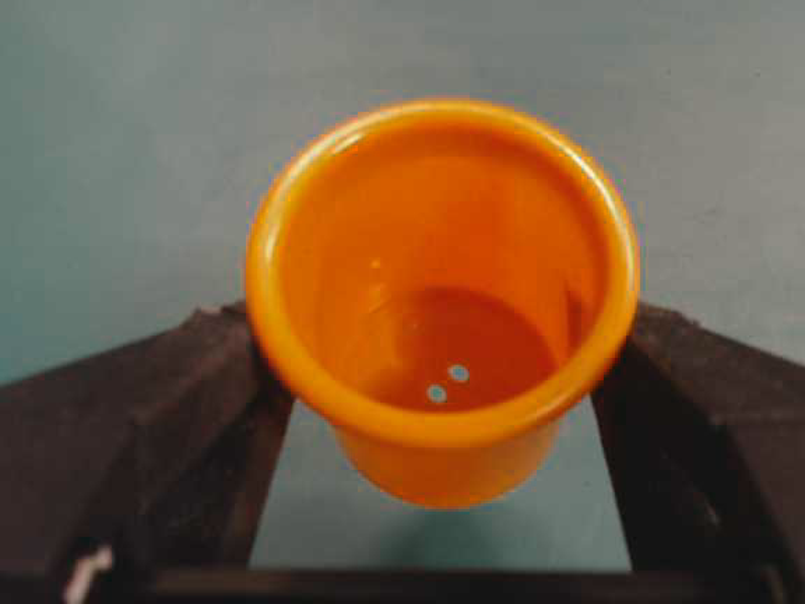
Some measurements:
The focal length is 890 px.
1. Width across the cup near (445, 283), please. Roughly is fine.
52 mm
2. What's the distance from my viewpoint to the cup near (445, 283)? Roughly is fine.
159 mm
